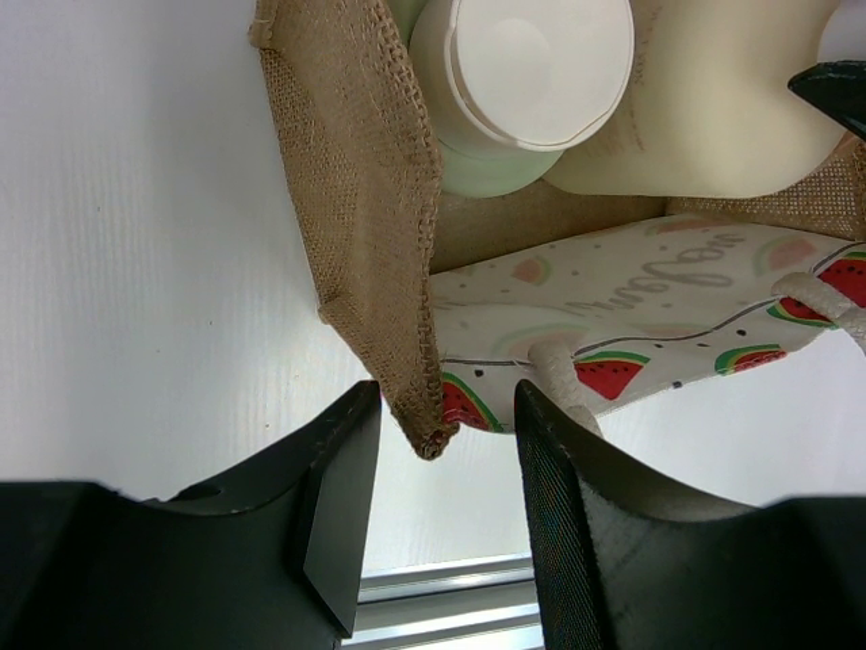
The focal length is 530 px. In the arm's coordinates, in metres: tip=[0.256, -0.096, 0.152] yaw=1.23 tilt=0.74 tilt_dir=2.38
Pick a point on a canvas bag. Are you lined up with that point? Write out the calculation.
Canvas bag: pixel (361, 161)
Going straight down, the gripper lands at: (443, 394)
Error right in the picture: about -0.015 m
Error up in the picture: about 0.065 m
Picture right, in the arm's axes = (cos(yaw), sin(yaw)) = (cos(1.23), sin(1.23)) = (0.334, 0.942)
Picture up, in the arm's axes = (-sin(yaw), cos(yaw)) = (-0.942, 0.334)
Move = error right * picture right + error up * picture up = -0.015 * (0.334, 0.942) + 0.065 * (-0.942, 0.334) = (-0.066, 0.008) m
Goal = tip + move = (0.256, -0.096) + (-0.066, 0.008) = (0.190, -0.088) m
Length of the move = sqrt((-0.066)^2 + 0.008^2) = 0.066 m
Lined up (within 0.02 m)? 0.066 >= 0.02, so no
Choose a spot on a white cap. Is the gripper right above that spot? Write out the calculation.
White cap: pixel (843, 44)
Going straight down, the gripper lands at: (443, 394)
Error right in the picture: about 0.096 m
Error up in the picture: about 0.091 m
Picture right, in the arm's axes = (cos(yaw), sin(yaw)) = (cos(1.23), sin(1.23)) = (0.334, 0.942)
Picture up, in the arm's axes = (-sin(yaw), cos(yaw)) = (-0.942, 0.334)
Move = error right * picture right + error up * picture up = 0.096 * (0.334, 0.942) + 0.091 * (-0.942, 0.334) = (-0.054, 0.121) m
Goal = tip + move = (0.256, -0.096) + (-0.054, 0.121) = (0.202, 0.025) m
Length of the move = sqrt((-0.054)^2 + 0.121^2) = 0.133 m
Lined up (within 0.02 m)? 0.133 >= 0.02, so no
